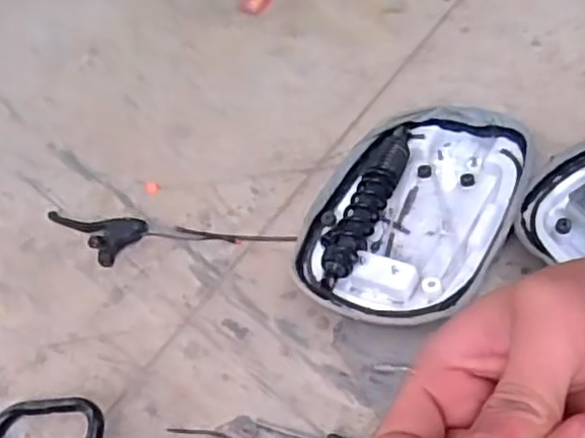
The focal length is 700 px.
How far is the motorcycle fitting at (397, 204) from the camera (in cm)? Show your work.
Opposite edges: (480, 113), (351, 317)
Real size ≈ 32.0 cm
Apparent size = √((480 - 351)² + (317 - 113)²) = 241 px
Depth = focal length × real size / apparent size = 700 × 32.0 / 241 = 92.9 cm
